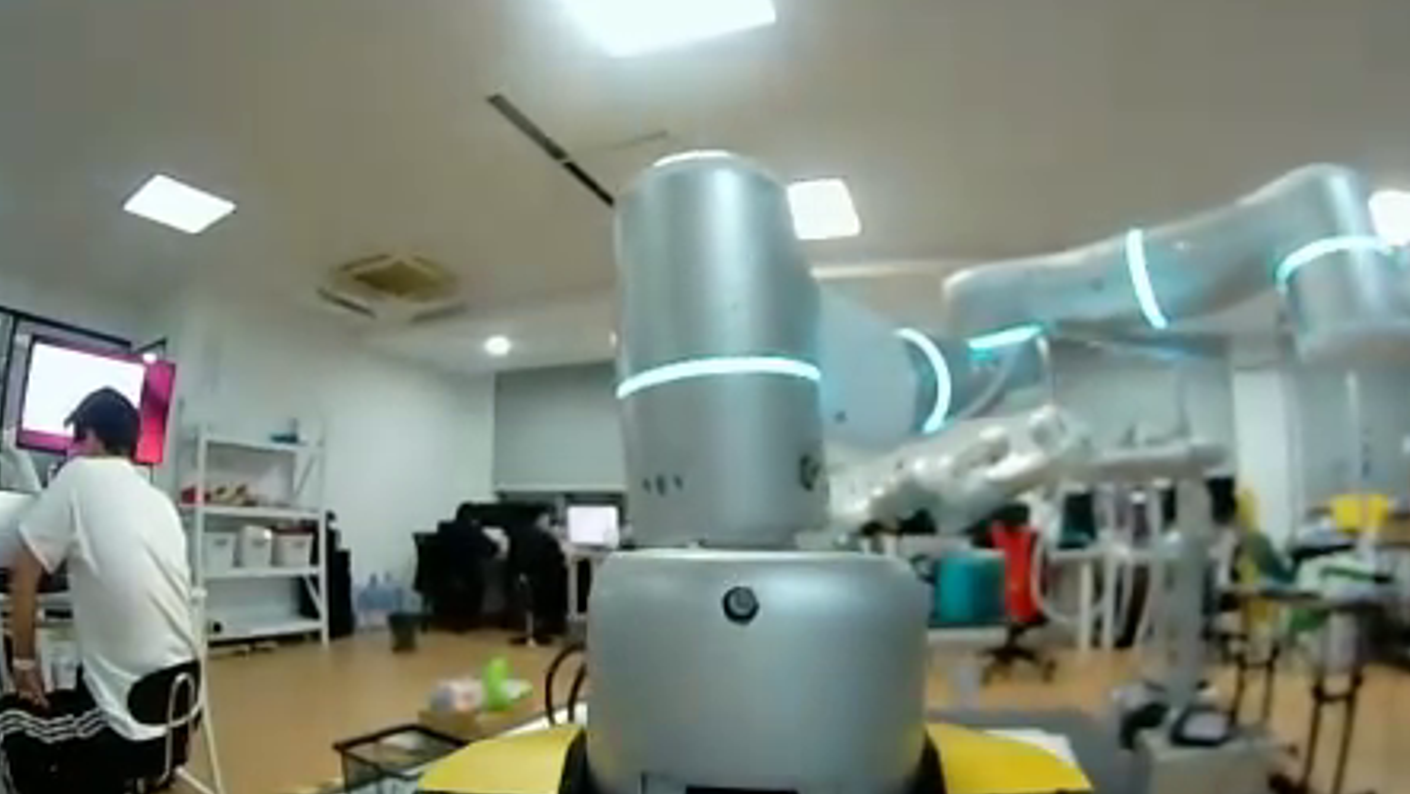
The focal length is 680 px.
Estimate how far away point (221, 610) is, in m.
3.402
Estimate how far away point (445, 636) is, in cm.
479.2
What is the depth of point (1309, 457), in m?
3.557
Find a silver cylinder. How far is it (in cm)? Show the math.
Position in the image: (719, 355)
Opposite edges: (621, 354), (819, 345)
Apparent span = √((819 - 621)² + (354 - 345)²) = 198 px
True span ≈ 9.3 cm
Distance from the camera = focal length · true span / apparent span = 680 · 9.3 / 198 = 31.9 cm
